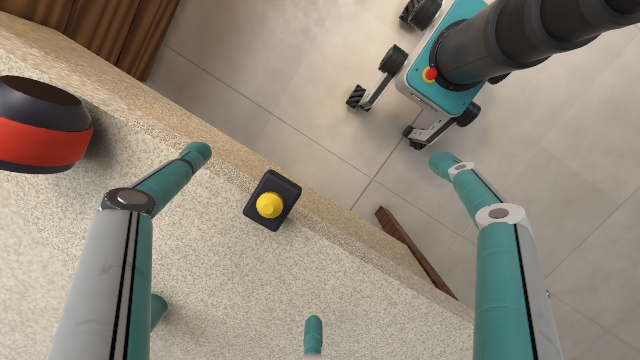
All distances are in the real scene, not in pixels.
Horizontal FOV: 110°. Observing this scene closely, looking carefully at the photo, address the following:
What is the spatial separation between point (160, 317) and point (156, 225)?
0.18 metres

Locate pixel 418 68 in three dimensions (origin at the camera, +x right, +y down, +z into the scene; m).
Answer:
(0.300, -0.339, 0.693)

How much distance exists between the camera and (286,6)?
100.1 centimetres

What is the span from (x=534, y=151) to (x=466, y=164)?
1.44m

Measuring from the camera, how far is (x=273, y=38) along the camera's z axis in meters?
1.03

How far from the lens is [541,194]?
1204 millimetres

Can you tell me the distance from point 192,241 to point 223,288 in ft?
0.36

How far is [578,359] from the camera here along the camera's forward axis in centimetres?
147.3

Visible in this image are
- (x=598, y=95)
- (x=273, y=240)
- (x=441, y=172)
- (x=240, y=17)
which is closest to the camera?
(x=441, y=172)

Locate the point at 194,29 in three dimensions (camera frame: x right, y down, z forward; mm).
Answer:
(-565, -677, 1024)

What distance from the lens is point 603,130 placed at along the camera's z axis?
44.17 inches

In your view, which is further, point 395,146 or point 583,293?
point 583,293

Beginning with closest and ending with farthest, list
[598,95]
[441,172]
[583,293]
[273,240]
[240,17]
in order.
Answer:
[441,172], [273,240], [240,17], [598,95], [583,293]

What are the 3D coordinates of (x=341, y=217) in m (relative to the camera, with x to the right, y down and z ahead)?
(0.064, 0.112, 0.683)

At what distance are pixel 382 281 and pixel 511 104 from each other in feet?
3.86

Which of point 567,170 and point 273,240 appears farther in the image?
point 567,170

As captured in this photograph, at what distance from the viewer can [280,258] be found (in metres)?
0.42

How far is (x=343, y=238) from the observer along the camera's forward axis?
467 millimetres

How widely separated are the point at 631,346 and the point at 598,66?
5.806 feet

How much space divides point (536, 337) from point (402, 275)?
18.96 inches

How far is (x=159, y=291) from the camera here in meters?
0.44

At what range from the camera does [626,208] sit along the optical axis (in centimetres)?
122.0
